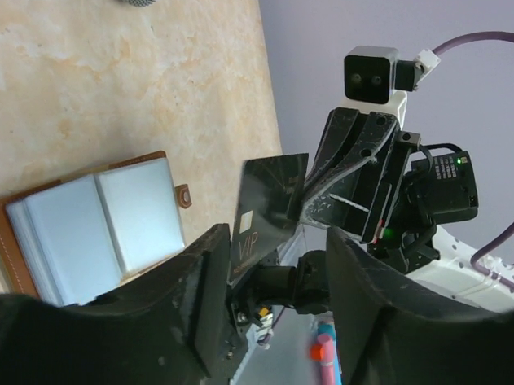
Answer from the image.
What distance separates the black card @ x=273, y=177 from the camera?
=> 185 millimeters
